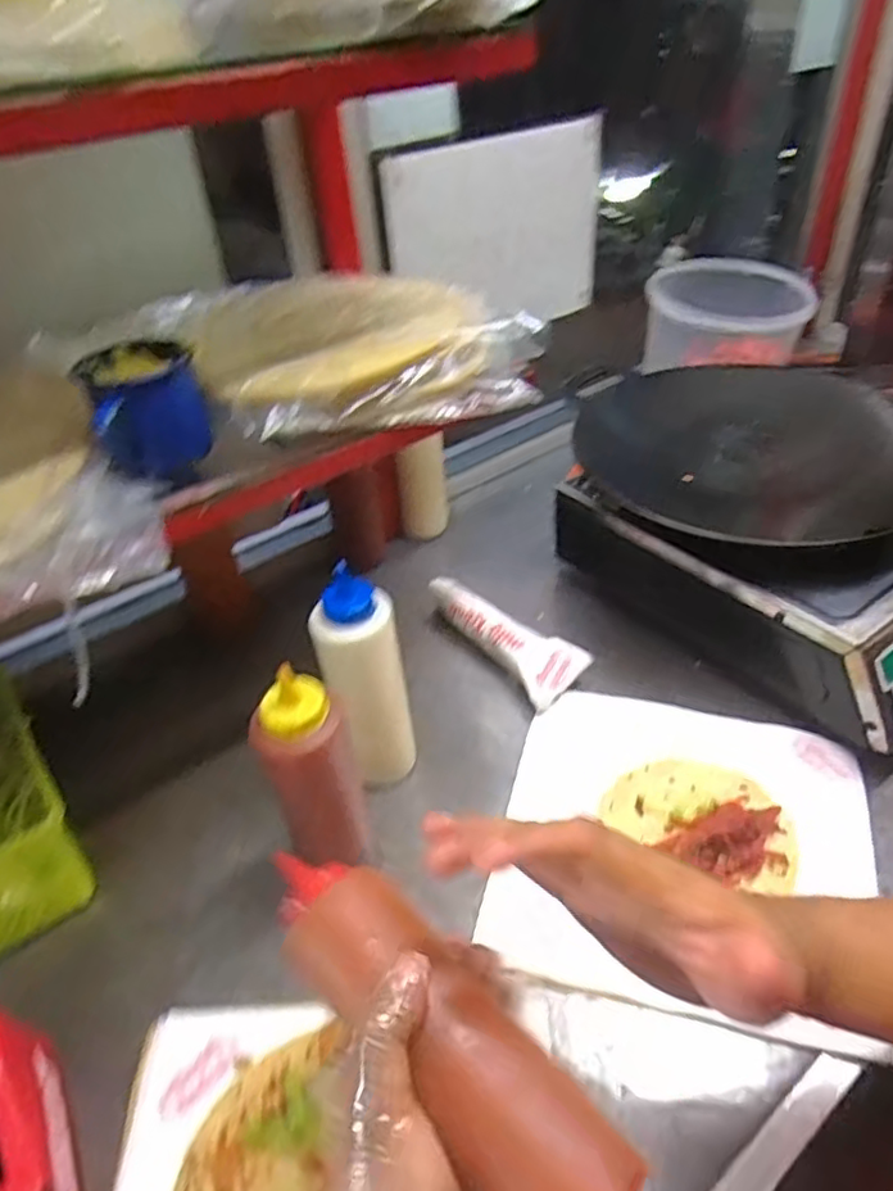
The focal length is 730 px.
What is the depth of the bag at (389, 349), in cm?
57.0
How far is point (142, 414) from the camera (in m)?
0.451
